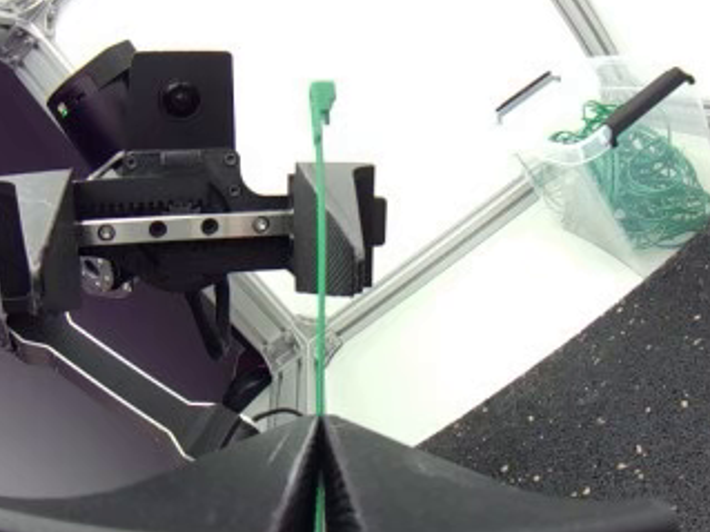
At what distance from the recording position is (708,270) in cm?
39.6

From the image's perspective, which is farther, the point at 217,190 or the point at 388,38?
the point at 388,38

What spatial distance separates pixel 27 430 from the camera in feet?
4.273

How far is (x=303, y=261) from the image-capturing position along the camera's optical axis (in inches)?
7.22

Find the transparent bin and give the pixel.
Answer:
(626, 152)

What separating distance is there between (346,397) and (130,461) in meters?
1.350

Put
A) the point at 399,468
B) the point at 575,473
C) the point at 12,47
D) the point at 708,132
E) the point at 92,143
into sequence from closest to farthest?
the point at 399,468 < the point at 92,143 < the point at 575,473 < the point at 708,132 < the point at 12,47

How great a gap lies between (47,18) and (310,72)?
0.449m

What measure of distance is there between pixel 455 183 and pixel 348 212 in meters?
0.660

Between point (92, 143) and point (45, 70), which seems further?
point (45, 70)

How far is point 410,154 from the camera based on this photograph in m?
0.796

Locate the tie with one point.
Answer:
(319,252)

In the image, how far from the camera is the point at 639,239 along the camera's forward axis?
1.479ft

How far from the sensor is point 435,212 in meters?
0.828

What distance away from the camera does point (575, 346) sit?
45.6 centimetres

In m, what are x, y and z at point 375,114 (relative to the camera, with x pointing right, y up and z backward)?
(0.033, 0.239, -0.774)

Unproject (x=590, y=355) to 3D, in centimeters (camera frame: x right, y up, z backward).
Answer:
(22.1, -8.0, -43.1)

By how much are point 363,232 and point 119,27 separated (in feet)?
2.389

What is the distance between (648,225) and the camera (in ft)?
1.467
